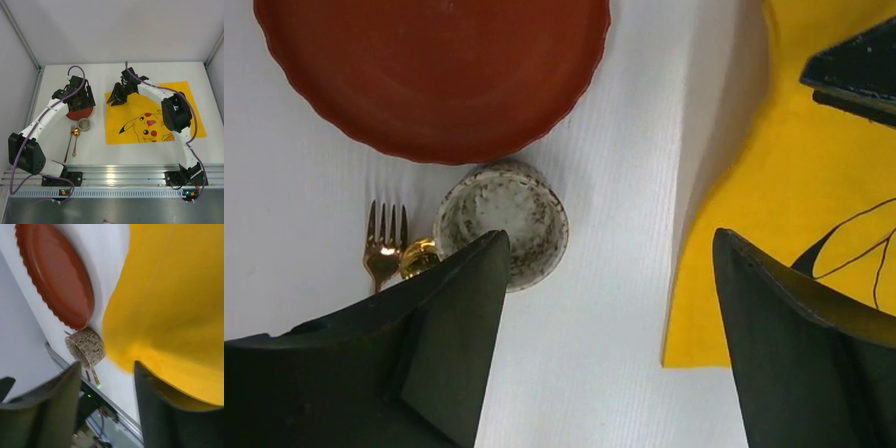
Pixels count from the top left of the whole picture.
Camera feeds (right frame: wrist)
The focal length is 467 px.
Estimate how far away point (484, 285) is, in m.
0.12
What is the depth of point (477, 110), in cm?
27.1
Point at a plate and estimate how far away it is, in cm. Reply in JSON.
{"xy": [428, 14], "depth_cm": 25.3}
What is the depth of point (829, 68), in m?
0.20
